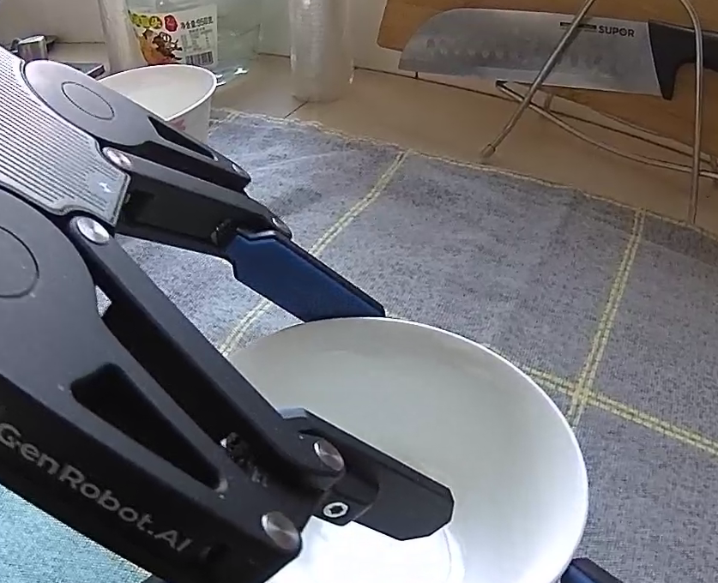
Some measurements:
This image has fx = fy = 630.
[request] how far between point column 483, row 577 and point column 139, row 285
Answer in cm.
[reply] 10.3
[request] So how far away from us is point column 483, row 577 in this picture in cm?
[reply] 14.0
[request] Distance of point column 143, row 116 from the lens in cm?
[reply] 17.4
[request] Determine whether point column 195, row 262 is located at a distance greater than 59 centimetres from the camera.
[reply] No
